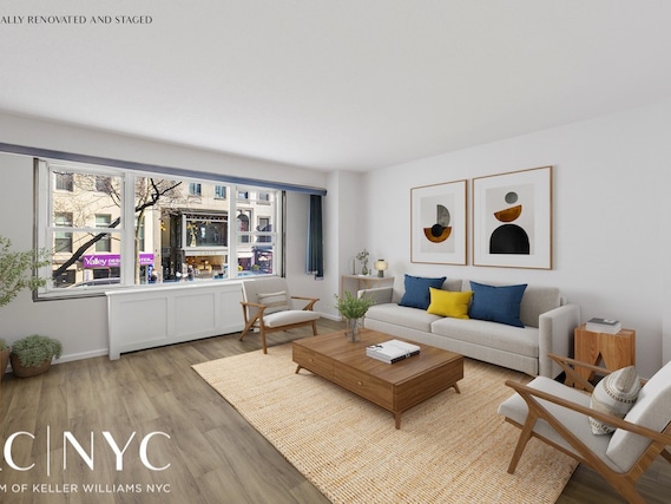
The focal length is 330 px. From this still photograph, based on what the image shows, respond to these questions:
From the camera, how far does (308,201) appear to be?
19.6 feet

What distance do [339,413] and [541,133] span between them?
3.72 m

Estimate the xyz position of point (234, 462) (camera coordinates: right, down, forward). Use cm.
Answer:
(-63, 131, 204)

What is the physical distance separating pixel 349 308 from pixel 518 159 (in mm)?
2756

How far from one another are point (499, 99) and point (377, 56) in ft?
4.47

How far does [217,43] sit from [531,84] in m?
2.43

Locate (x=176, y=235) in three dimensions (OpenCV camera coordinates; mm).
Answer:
(-2311, -236, 4731)

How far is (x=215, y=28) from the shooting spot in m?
1.99

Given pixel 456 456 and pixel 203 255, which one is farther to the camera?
pixel 203 255

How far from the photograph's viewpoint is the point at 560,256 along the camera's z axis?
3683 millimetres

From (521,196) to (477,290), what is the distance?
1248mm

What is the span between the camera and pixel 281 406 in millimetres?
2696

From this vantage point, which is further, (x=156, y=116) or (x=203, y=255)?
(x=203, y=255)

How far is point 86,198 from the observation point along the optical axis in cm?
401

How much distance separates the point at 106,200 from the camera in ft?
13.6

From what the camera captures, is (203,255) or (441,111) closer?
(441,111)

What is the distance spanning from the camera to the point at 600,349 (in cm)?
286

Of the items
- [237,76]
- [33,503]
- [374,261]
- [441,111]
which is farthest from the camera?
[374,261]

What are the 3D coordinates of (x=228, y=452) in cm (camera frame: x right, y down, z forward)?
(-70, 131, 213)

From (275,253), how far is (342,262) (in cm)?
118

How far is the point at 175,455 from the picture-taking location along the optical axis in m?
2.09

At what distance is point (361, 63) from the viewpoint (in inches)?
93.7

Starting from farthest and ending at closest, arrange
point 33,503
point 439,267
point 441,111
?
point 439,267, point 441,111, point 33,503
